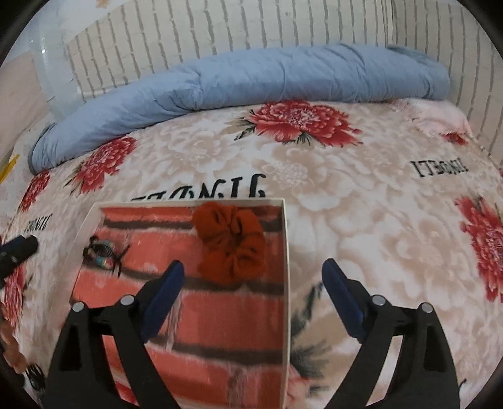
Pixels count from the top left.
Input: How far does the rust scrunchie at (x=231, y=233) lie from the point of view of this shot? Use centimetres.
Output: 20.3 centimetres
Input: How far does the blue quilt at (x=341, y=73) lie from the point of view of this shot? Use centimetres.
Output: 44.1 centimetres
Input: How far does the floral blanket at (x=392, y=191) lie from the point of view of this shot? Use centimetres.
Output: 25.3 centimetres
